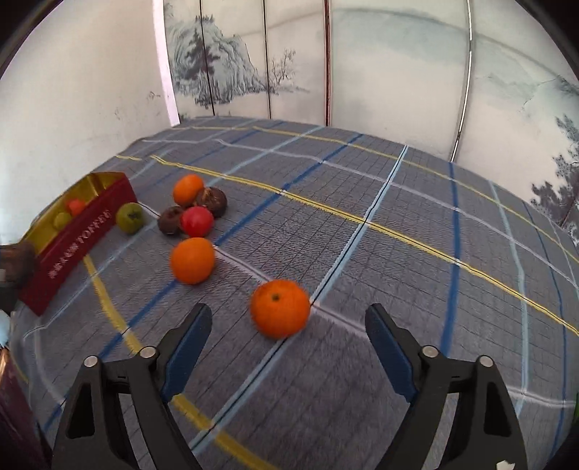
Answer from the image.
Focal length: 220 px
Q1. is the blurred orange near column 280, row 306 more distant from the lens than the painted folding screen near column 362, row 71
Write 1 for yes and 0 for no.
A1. 0

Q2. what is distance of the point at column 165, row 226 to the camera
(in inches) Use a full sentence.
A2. The distance between the lens and the point at column 165, row 226 is 7.9 inches.

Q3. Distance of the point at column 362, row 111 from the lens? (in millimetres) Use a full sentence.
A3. From where the picture was taken, the point at column 362, row 111 is about 661 millimetres away.

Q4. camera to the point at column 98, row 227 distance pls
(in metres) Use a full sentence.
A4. Seen from the camera, the point at column 98, row 227 lies at a depth of 0.209 metres.

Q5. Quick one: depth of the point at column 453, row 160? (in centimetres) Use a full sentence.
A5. The distance from the camera to the point at column 453, row 160 is 56.4 centimetres.

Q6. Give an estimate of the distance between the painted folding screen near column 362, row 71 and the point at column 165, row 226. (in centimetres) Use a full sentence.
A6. The painted folding screen near column 362, row 71 and the point at column 165, row 226 sit about 77.2 centimetres from each other.

